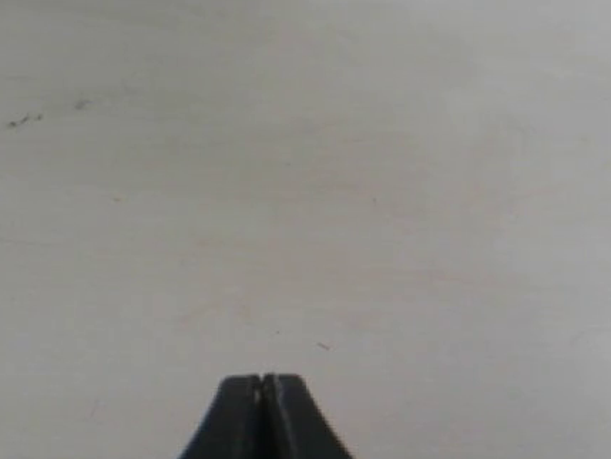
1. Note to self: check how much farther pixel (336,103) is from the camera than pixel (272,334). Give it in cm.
7.3 cm
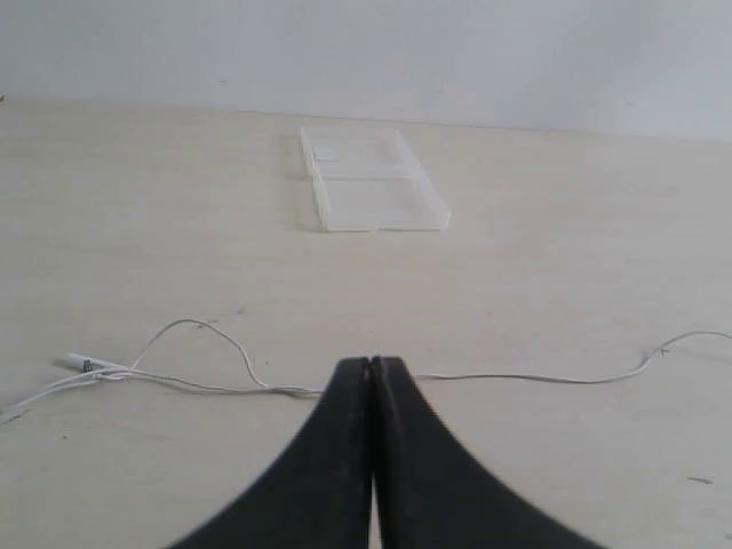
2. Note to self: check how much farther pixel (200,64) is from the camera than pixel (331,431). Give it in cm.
52.6 cm
